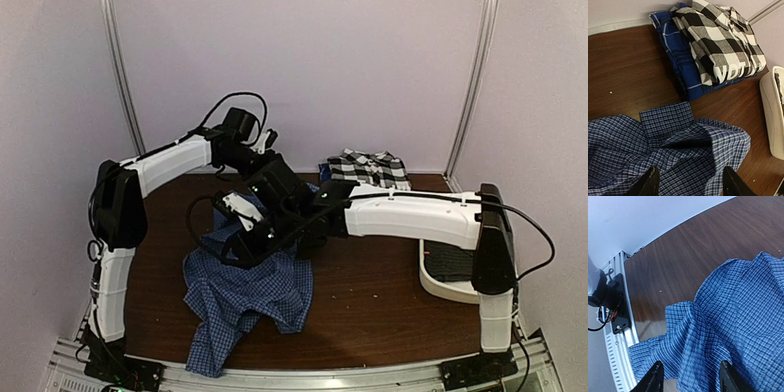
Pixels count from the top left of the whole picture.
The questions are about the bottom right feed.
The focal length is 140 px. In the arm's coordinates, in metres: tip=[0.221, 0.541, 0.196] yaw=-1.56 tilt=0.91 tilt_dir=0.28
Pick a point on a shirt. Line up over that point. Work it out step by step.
Shirt: at (761, 331)
Going straight down, the gripper lands at: (719, 361)
Error right in the image ≈ 0.075 m
Error up in the image ≈ 0.040 m
Image right, in the arm's axes = (cos(yaw), sin(yaw)) = (cos(-1.56), sin(-1.56)) = (0.011, -1.000)
Image up, in the arm's axes = (-sin(yaw), cos(yaw)) = (1.000, 0.011)
Move = error right * image right + error up * image up = 0.075 * (0.011, -1.000) + 0.040 * (1.000, 0.011) = (0.041, -0.075) m
New position = tip + move = (0.221, 0.541) + (0.041, -0.075) = (0.262, 0.466) m
Length of the move = sqrt(0.041^2 + (-0.075)^2) = 0.085 m
Lined up before moving (within 0.02 m)? 0.085 >= 0.02, so no
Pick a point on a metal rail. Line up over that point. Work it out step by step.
Metal rail: at (617, 360)
Going straight down, the gripper lands at: (719, 361)
Error right in the image ≈ -0.274 m
Error up in the image ≈ -0.013 m
Image right, in the arm's axes = (cos(yaw), sin(yaw)) = (cos(-1.56), sin(-1.56)) = (0.011, -1.000)
Image up, in the arm's axes = (-sin(yaw), cos(yaw)) = (1.000, 0.011)
Move = error right * image right + error up * image up = -0.274 * (0.011, -1.000) + (-0.013) * (1.000, 0.011) = (-0.016, 0.274) m
New position = tip + move = (0.221, 0.541) + (-0.016, 0.274) = (0.205, 0.815) m
Length of the move = sqrt((-0.016)^2 + 0.274^2) = 0.274 m
Lined up before moving (within 0.02 m)? 0.274 >= 0.02, so no
